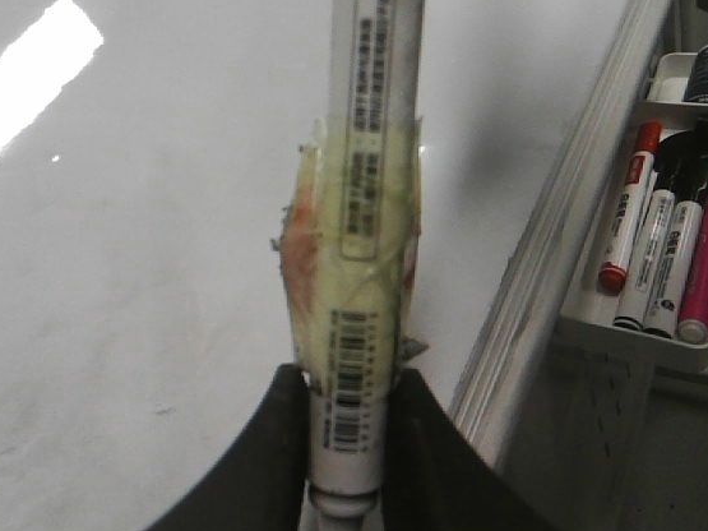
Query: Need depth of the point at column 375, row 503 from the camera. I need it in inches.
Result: 3.9
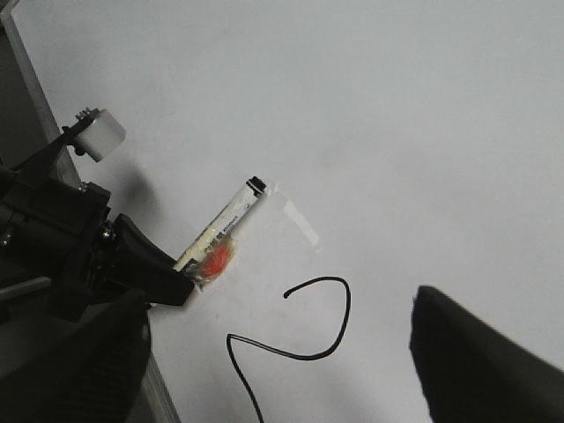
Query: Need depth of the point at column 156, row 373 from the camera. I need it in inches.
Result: 13.7
